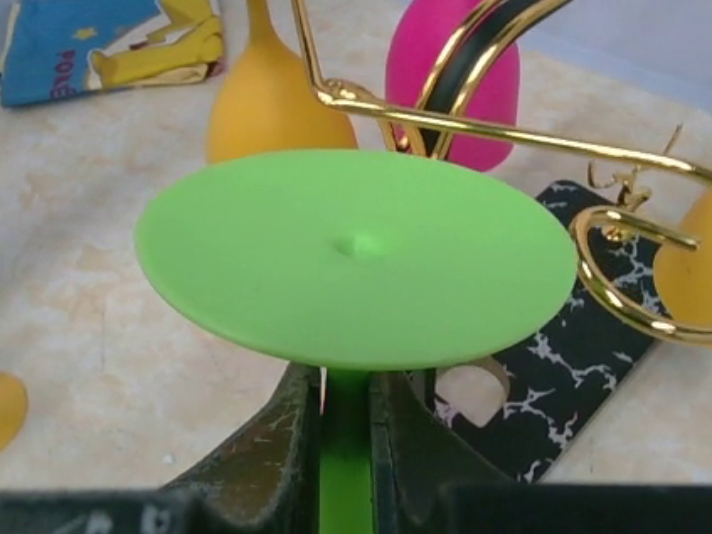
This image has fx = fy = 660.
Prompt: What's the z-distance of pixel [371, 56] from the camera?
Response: 70.4 centimeters.

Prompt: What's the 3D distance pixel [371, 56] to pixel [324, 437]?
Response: 65.9 centimeters.

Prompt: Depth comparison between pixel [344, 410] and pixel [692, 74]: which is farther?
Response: Pixel [692, 74].

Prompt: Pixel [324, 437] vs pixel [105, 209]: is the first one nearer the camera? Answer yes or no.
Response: Yes.

